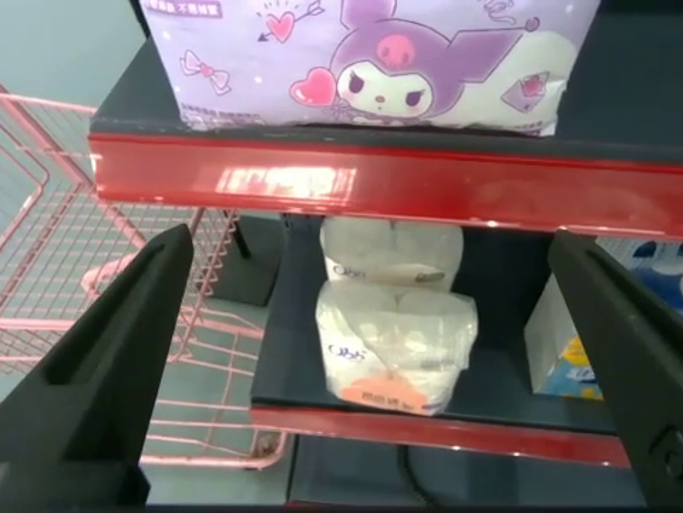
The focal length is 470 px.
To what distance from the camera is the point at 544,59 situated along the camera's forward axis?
0.199 metres

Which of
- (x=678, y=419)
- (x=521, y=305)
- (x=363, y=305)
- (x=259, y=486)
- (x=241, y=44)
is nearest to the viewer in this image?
(x=678, y=419)

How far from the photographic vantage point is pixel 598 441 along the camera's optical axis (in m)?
0.564

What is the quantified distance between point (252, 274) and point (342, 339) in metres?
0.839

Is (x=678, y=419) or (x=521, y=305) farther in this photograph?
(x=521, y=305)

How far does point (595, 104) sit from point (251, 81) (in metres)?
0.186

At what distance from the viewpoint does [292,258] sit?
69.9 centimetres

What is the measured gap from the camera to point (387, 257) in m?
0.516

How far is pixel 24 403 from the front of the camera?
7.3cm

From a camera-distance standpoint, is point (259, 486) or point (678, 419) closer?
point (678, 419)

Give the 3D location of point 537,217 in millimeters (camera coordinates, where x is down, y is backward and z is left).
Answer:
(-21, -247, -104)

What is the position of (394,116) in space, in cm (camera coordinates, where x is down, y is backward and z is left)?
(-6.8, -22.5, -2.6)

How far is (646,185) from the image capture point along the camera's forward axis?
237 millimetres

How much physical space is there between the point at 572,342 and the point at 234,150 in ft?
1.338

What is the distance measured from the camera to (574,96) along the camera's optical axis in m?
0.261

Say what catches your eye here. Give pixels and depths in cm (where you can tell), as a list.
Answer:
- pink cart [0,257]
- purple tissue pack [369,57]: 19.9 cm

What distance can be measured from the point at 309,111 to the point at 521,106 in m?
0.101

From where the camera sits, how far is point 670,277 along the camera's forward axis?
0.432 m
